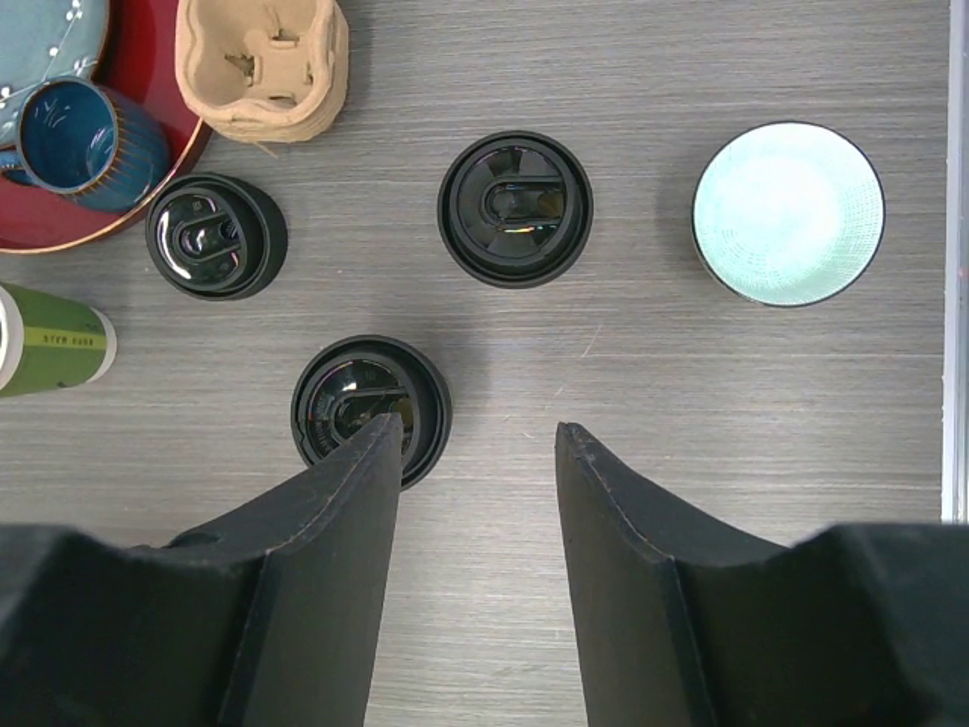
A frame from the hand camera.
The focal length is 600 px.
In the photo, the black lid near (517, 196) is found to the right of the gripper.
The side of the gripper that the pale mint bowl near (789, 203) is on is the right.
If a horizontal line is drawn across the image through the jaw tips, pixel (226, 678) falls below it.
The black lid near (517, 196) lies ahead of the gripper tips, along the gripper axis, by 0.20 metres.
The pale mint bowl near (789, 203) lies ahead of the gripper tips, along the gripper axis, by 0.25 metres.
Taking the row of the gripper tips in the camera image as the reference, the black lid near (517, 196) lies above it.
